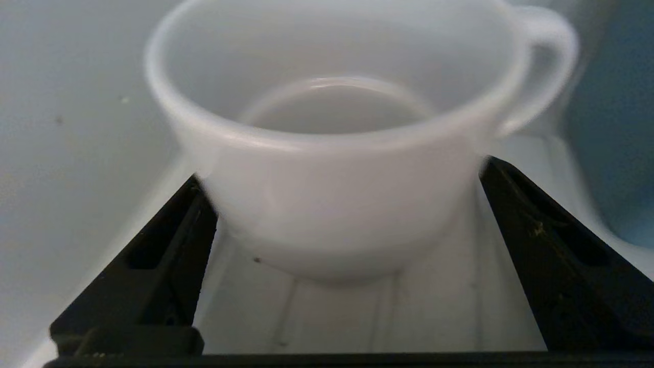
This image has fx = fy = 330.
From the look of it, the spot at pixel (67, 297) is 15.7 cm from the camera.
The distance between the lens and the spot at pixel (88, 61) is 15.5 cm.
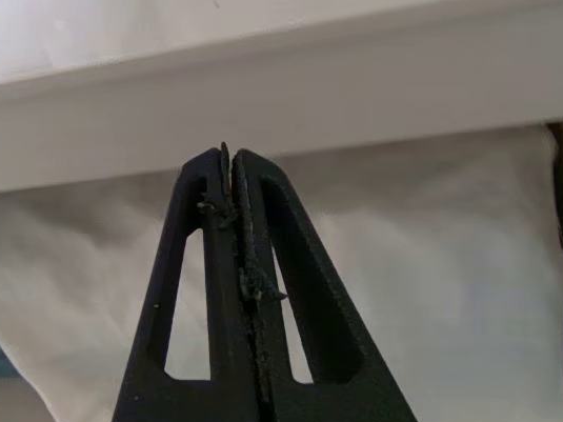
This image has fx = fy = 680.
From the look of it, the spot at pixel (47, 38) is 52.3 cm from the camera.
The distance between the lens and the spot at pixel (104, 366) is 83.6 cm.
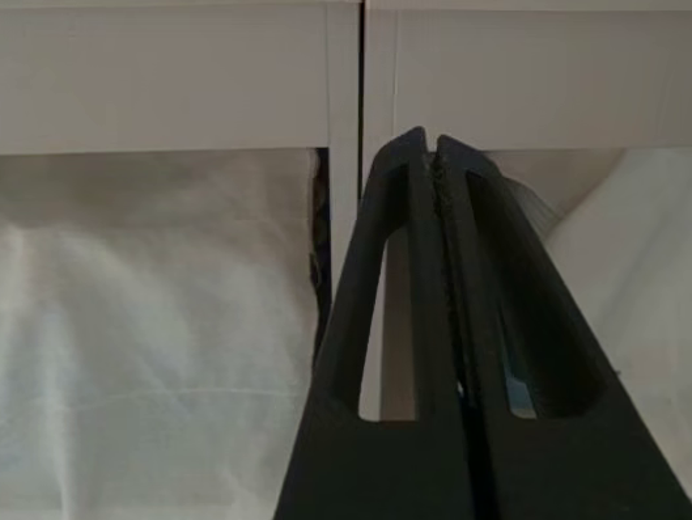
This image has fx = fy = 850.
From the look of it, the spot at pixel (487, 129) is 43.3 cm from the camera.
The distance between the lens and the spot at pixel (612, 160) is 59.6 cm.
